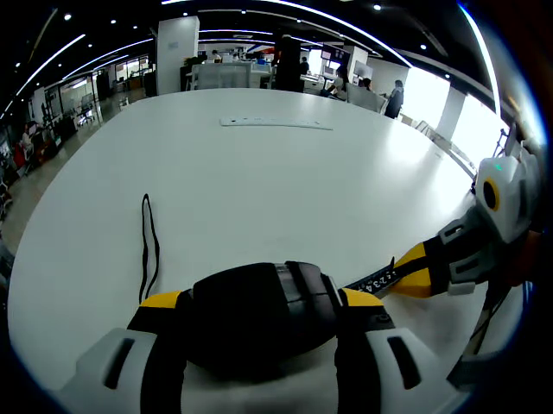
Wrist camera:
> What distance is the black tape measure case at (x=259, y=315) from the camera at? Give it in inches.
2.5 in.
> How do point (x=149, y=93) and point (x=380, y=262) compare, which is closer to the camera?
Point (x=380, y=262).
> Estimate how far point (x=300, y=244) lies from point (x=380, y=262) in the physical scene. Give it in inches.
3.8 in.
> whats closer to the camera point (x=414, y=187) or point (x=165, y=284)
Point (x=165, y=284).
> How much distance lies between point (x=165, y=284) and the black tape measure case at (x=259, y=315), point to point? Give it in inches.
4.3 in.
